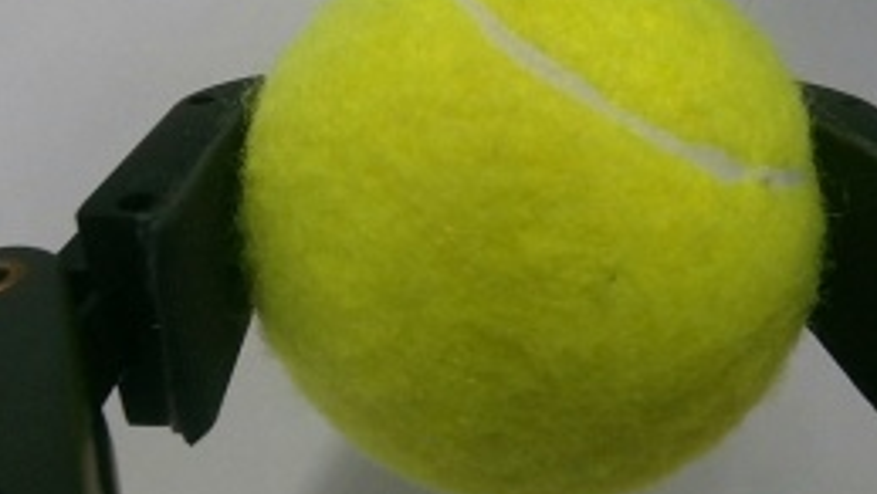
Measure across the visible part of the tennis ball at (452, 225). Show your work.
Physical size ≈ 6.5 cm
Edge pixels: (248, 257), (810, 171)
Size in pixels = √((810 - 248)² + (257 - 171)²) = 569 px
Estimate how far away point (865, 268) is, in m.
0.09
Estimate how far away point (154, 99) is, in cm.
18.7
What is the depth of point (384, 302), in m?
0.08
